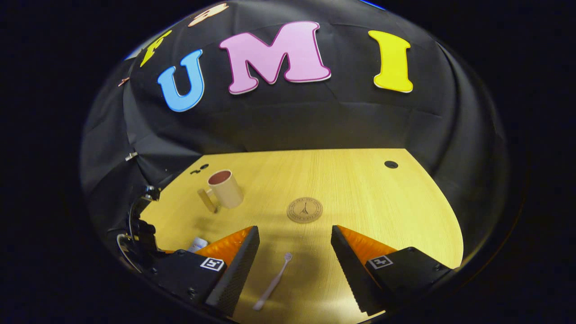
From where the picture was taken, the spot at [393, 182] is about 35 cm away.
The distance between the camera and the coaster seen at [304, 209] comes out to 33 cm.
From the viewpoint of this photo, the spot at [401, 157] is 45 cm away.
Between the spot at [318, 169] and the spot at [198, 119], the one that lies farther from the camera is the spot at [198, 119].
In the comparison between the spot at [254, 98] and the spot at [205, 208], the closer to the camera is the spot at [205, 208].
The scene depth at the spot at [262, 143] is 64 cm.
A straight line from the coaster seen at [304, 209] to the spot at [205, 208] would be 30 cm long.
